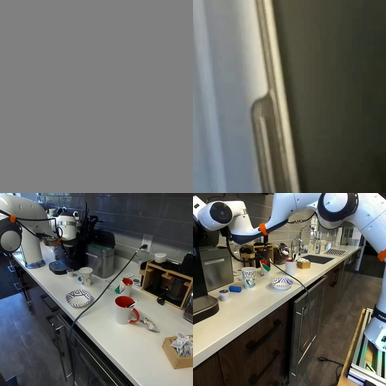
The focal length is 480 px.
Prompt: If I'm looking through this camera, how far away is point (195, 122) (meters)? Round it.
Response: 0.31 m

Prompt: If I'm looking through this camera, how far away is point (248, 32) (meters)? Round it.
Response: 0.32 m

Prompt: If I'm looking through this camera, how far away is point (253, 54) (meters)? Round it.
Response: 0.32 m

